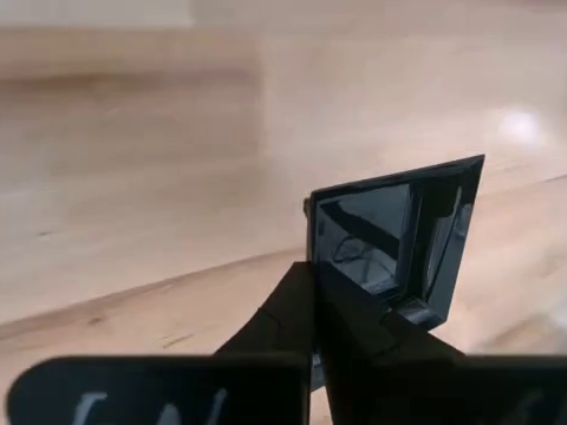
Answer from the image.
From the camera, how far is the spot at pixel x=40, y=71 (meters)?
It's 0.111 metres away.

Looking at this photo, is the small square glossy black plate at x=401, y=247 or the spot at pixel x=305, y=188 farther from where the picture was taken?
Farther: the spot at pixel x=305, y=188

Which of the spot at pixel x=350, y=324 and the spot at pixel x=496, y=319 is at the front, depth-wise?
The nearer one is the spot at pixel x=350, y=324.

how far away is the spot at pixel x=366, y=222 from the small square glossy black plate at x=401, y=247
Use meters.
It's about 0.017 metres.

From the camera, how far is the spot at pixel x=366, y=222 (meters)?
The spot at pixel x=366, y=222 sits about 0.115 metres away.

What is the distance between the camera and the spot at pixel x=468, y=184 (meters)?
Approximately 0.124 metres.

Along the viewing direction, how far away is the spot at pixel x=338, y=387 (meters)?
That's 0.077 metres.

